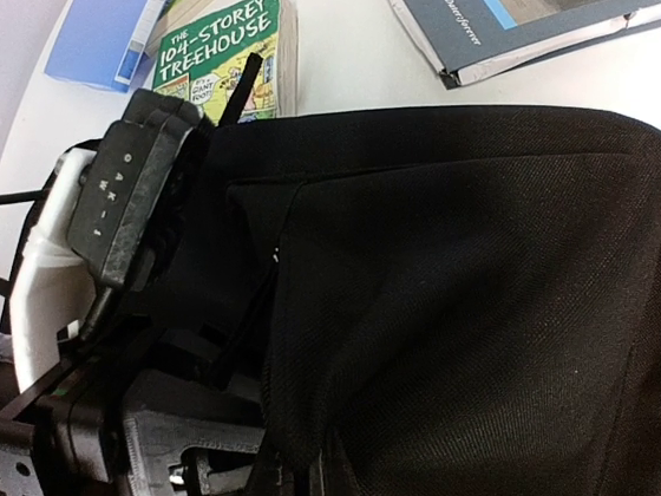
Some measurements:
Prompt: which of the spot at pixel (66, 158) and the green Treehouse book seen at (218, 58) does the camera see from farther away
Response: green Treehouse book seen at (218, 58)

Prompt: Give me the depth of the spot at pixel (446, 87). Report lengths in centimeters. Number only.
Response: 26.5

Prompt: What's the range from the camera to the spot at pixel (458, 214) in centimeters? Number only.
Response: 14.5

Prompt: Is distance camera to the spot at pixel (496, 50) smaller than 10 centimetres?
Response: No

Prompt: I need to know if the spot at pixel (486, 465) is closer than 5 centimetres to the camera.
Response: No

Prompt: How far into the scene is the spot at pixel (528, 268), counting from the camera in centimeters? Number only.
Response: 14.2

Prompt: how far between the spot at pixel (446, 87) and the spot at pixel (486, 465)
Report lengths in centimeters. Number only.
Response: 23.7

